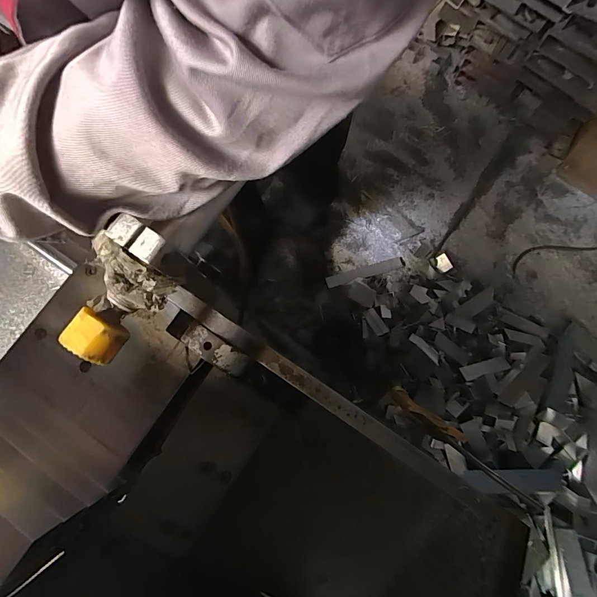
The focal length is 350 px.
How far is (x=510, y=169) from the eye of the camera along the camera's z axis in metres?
1.223

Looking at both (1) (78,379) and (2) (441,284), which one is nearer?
(1) (78,379)

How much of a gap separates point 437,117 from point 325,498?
133.7 centimetres

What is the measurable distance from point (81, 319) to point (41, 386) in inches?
5.29

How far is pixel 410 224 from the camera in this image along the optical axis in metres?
1.213

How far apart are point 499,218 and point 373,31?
1.208 meters

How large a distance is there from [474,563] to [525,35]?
1.351m

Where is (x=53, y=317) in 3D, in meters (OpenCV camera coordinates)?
(-0.237, 0.019, 0.342)

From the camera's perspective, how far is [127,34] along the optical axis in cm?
17.1

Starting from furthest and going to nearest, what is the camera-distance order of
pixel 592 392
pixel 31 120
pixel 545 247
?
1. pixel 545 247
2. pixel 592 392
3. pixel 31 120

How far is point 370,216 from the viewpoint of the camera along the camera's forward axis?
123.7 cm

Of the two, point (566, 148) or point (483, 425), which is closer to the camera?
point (483, 425)

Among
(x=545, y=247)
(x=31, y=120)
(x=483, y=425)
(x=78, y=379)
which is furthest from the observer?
(x=545, y=247)

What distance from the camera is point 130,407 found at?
0.327 meters

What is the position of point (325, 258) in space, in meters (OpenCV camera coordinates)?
(0.091, -0.136, 1.206)

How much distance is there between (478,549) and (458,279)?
31.93 inches

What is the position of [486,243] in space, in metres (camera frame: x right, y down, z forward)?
(0.641, -0.188, 1.204)

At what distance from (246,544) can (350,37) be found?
41.6 centimetres

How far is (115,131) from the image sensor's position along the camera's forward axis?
0.187 meters

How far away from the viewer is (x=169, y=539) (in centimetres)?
31.8

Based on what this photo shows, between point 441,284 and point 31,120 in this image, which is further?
point 441,284

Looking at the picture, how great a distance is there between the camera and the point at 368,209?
4.063 ft

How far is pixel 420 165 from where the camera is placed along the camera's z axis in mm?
1241
